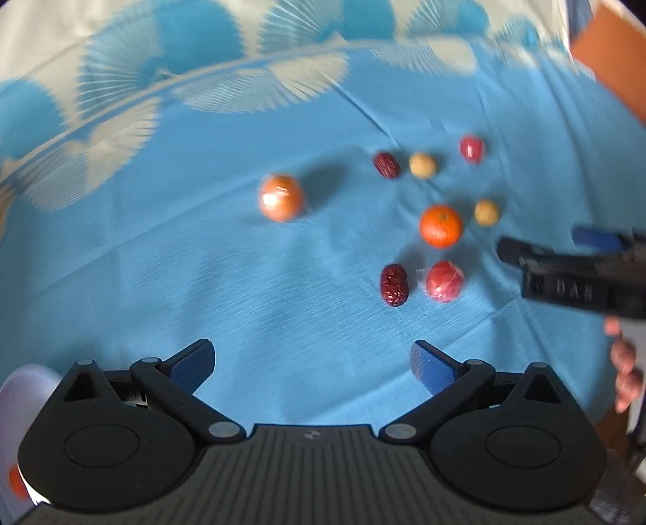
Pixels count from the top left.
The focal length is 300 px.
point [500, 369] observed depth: 19 cm.
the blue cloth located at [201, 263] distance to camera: 24 cm.
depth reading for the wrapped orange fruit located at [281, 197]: 24 cm.
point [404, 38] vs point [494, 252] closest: Point [494, 252].
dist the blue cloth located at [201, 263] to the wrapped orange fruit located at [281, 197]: 9 cm.
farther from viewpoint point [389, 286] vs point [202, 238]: Point [202, 238].
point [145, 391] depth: 7 cm.
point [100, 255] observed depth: 25 cm.
